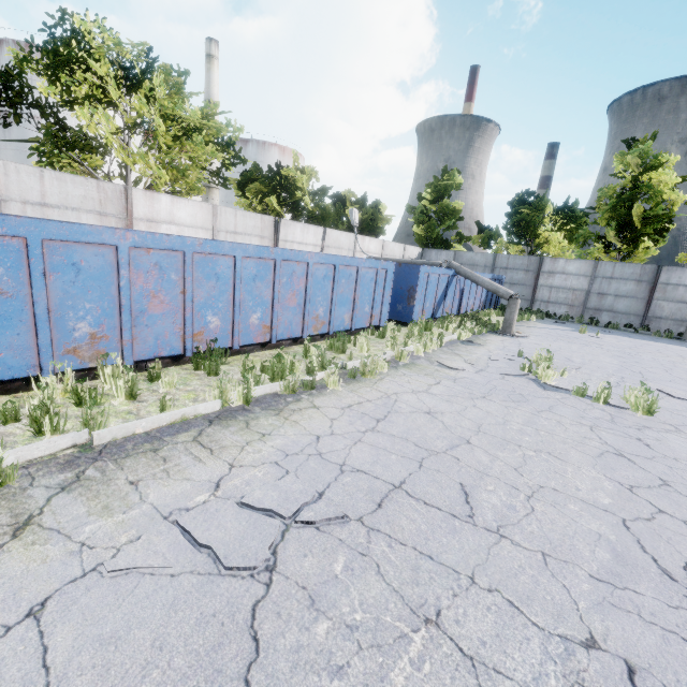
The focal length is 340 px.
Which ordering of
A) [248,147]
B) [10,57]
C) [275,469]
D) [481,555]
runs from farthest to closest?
[248,147]
[10,57]
[275,469]
[481,555]

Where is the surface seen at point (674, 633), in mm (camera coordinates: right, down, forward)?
(2241, 1965, 2324)

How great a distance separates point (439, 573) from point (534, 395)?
17.3 ft

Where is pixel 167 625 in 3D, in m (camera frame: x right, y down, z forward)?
(-1.04, 1.68, 2.04)

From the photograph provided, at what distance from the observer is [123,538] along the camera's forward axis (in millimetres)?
2600

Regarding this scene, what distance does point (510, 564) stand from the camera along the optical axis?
9.01ft

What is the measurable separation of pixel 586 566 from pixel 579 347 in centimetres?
1205

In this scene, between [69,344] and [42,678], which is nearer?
[42,678]

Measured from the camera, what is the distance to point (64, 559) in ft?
7.80

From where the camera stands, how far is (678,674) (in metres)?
2.08

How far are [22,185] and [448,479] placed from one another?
12.2 m

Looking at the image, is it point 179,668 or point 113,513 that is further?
point 113,513

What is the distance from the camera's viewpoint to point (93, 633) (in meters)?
1.96

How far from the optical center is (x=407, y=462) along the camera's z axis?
402cm

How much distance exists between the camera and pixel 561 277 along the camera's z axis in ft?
71.3

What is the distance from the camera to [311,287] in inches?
330

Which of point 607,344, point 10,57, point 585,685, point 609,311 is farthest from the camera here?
point 10,57

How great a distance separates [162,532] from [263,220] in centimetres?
1442

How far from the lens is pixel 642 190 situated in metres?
21.3

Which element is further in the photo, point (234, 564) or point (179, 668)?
point (234, 564)

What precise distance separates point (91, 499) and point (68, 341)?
9.50 feet

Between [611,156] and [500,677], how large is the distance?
109 m

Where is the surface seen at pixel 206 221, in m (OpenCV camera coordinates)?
(-5.23, -4.66, 13.13)
